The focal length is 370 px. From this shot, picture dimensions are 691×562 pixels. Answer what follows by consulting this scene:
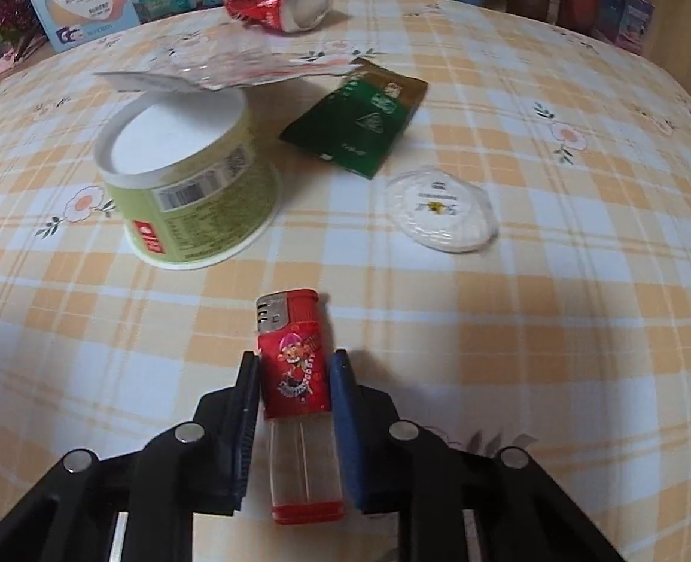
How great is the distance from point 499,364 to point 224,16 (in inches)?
17.73

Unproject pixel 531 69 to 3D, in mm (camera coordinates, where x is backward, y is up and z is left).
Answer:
(-258, 183, -173)

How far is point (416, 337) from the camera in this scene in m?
0.139

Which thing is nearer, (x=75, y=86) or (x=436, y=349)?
(x=436, y=349)

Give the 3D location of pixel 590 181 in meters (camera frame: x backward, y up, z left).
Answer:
(-0.185, 0.059, -0.154)

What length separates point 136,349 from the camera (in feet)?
0.443

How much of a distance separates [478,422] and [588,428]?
0.169 feet

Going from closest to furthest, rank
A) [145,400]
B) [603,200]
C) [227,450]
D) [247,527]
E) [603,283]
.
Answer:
[227,450]
[247,527]
[145,400]
[603,283]
[603,200]

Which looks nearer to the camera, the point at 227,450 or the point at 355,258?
the point at 227,450

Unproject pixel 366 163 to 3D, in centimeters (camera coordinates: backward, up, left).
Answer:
(-18.2, 6.0, -1.2)

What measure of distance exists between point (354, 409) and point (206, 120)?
0.391 ft

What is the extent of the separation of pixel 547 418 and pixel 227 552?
0.126 meters

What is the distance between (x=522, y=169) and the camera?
18.7cm

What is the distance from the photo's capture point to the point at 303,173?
18.4 centimetres

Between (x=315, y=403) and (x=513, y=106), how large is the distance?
0.233 metres

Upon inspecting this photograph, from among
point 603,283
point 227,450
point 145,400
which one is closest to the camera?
point 227,450

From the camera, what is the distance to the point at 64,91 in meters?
0.280

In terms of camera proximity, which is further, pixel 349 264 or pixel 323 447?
pixel 349 264

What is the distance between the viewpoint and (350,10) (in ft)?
1.066

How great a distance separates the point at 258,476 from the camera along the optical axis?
0.112 m

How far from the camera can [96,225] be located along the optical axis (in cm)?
17.1

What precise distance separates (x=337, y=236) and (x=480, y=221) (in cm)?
6.3

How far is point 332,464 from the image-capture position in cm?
11.0
